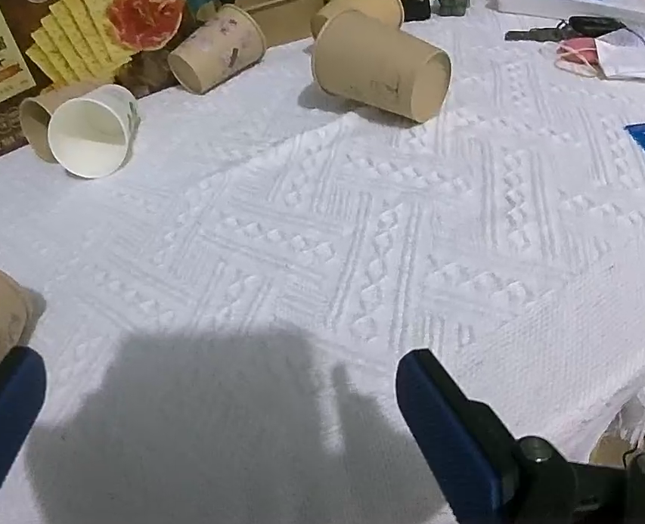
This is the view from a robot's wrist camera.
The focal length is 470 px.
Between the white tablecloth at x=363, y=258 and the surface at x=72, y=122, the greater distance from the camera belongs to the surface at x=72, y=122.
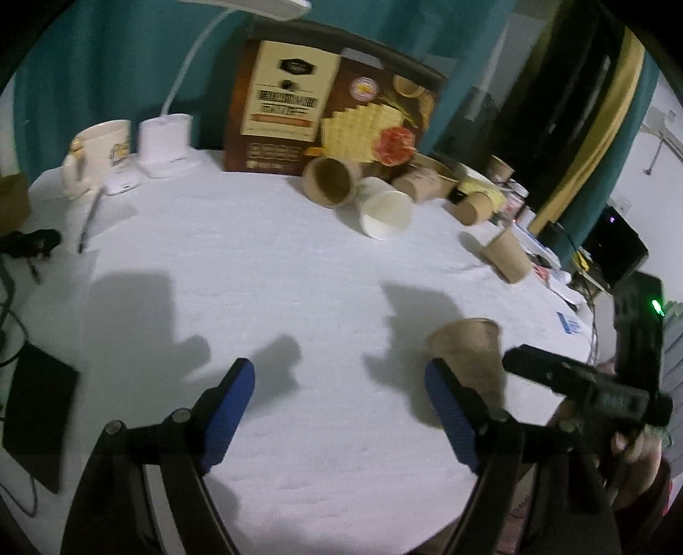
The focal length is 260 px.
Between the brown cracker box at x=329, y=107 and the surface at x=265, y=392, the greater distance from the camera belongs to the brown cracker box at x=329, y=107.
